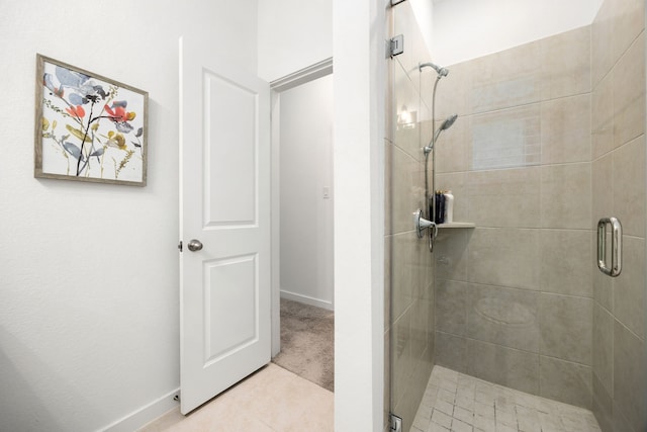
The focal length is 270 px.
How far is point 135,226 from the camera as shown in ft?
4.30

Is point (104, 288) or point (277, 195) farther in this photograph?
point (277, 195)

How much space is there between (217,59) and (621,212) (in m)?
1.95

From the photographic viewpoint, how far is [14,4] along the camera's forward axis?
976 mm

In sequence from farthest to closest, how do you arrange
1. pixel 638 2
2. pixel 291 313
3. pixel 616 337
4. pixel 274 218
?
pixel 291 313
pixel 274 218
pixel 616 337
pixel 638 2

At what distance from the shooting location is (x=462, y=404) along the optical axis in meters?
1.27

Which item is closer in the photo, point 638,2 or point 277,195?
point 638,2

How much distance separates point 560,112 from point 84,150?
7.07ft

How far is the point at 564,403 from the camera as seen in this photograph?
4.06 feet

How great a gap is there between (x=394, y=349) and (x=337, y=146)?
81 cm

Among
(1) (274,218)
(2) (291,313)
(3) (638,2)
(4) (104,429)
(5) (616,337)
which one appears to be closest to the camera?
(3) (638,2)

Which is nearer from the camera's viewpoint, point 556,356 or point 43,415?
point 43,415

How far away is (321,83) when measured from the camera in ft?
9.68

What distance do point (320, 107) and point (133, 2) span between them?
6.21ft

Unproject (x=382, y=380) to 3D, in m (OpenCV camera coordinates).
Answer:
(0.21, 0.59, 0.96)

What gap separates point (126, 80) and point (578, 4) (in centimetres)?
210

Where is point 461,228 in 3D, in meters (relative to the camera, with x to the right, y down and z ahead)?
(0.76, 0.07, 1.47)

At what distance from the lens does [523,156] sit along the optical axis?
4.36 ft

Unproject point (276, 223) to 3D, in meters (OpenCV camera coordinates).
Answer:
(-0.35, 0.05, 1.97)

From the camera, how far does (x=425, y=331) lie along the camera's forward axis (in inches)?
55.0

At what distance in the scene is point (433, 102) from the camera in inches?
55.5

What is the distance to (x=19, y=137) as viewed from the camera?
989 mm

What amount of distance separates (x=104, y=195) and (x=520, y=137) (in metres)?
2.01
